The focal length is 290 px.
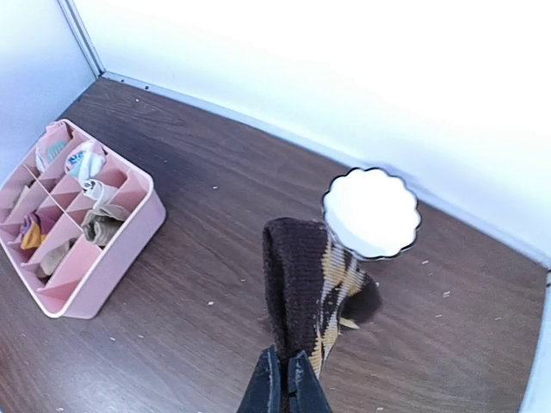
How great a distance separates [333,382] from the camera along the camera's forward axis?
31.8 centimetres

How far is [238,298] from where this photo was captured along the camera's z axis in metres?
0.37

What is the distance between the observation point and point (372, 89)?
1.173 feet

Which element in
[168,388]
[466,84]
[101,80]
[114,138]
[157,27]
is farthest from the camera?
[101,80]

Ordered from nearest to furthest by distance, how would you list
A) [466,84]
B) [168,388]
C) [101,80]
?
[466,84] < [168,388] < [101,80]

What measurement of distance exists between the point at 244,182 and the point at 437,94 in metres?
0.31

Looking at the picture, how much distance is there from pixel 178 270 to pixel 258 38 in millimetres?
351

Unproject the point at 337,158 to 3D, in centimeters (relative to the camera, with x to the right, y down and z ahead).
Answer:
(9.7, -7.6, 47.9)

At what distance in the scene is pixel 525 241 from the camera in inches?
15.59

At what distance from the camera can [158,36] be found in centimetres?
45.3

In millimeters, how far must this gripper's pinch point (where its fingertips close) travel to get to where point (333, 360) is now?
288

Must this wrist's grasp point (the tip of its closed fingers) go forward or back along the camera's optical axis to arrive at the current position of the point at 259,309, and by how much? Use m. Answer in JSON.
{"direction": "forward", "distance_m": 0.272}

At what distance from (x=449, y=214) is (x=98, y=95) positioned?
78.5 cm

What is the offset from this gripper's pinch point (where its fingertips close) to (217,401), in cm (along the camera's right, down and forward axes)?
(-8.0, 19.5, 21.4)

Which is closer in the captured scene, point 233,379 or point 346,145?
point 233,379

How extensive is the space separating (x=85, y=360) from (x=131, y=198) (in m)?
0.26

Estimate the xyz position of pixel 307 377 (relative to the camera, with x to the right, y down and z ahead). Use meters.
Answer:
(0.008, 0.048, 0.071)

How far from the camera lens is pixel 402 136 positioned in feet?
1.28

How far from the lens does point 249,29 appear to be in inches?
14.46

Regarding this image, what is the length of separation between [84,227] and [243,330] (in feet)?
0.83

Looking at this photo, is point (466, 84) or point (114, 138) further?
point (114, 138)

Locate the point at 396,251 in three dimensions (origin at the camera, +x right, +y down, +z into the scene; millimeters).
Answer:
(152, 61, 356)

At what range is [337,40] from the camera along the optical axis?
0.32m

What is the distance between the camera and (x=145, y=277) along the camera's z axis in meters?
0.38

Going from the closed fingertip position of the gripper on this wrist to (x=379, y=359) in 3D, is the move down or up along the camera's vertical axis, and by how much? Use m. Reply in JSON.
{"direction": "down", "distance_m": 0.148}

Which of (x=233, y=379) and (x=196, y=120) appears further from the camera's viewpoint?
(x=196, y=120)

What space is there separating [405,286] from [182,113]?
1.631 feet
